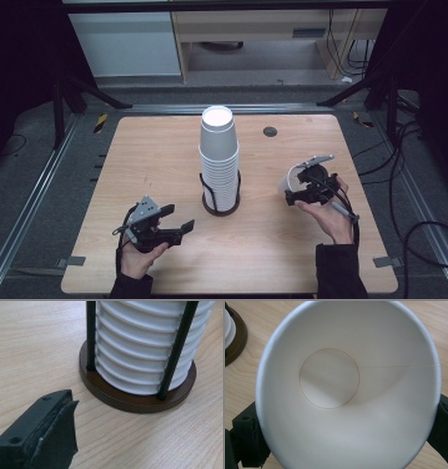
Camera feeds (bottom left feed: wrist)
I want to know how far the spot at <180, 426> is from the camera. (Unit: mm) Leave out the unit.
217
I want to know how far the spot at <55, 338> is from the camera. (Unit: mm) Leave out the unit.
276
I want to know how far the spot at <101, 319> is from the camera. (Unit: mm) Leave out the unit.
191
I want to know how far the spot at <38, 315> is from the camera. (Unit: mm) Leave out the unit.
299
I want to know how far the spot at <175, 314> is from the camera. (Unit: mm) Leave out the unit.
163
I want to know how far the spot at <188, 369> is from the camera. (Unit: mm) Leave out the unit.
226
